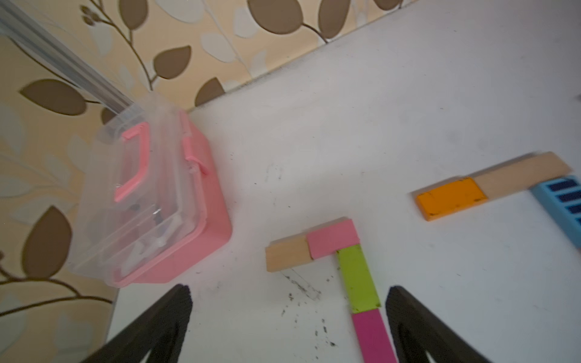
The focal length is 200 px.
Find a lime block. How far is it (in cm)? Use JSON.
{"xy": [358, 278], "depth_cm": 21.6}
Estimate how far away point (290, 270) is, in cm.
25.9
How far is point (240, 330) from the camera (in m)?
0.249
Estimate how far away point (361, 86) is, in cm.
35.3
